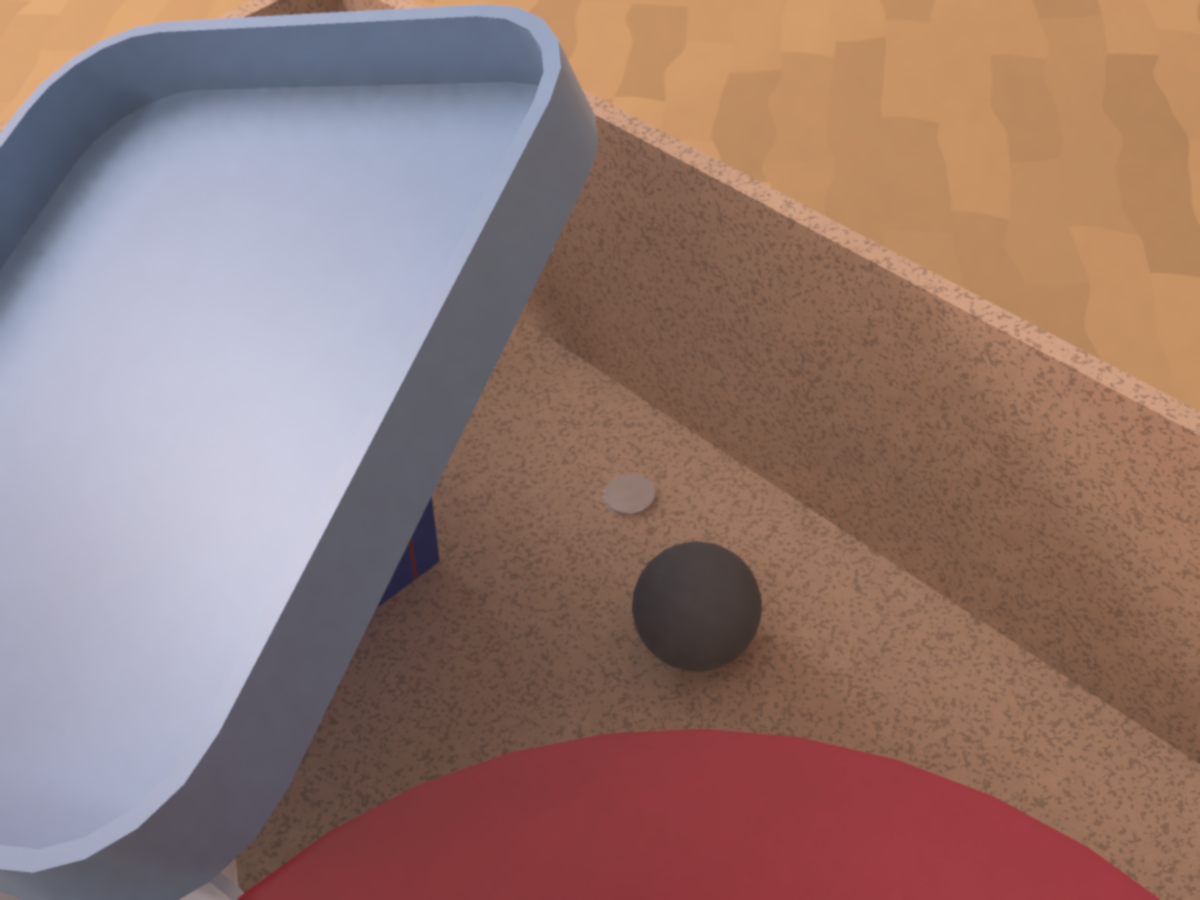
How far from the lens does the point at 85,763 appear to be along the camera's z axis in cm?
34.7

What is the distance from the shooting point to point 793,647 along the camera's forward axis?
489mm

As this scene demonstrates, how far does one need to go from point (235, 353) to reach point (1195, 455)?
24.7 centimetres

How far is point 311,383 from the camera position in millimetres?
395

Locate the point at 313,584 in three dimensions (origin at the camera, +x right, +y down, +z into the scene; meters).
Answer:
(-0.060, 0.028, 0.328)

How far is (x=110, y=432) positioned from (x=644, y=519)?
7.42 inches

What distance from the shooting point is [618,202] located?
51.2 cm

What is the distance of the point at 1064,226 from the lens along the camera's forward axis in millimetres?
629

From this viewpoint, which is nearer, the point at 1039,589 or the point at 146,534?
the point at 146,534

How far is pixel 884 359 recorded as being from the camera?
1.493 ft

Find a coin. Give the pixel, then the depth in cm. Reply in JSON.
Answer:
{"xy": [629, 495], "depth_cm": 53.6}

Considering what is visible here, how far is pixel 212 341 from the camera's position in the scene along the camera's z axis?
0.420 metres

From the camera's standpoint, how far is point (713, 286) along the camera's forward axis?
0.499m

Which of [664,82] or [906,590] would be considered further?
[664,82]

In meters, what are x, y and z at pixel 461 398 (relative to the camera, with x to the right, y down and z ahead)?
(-0.033, -0.012, 0.368)

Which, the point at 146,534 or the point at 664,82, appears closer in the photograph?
the point at 146,534

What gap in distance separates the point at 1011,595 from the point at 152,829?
0.895 feet

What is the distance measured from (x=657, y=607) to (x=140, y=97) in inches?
9.24
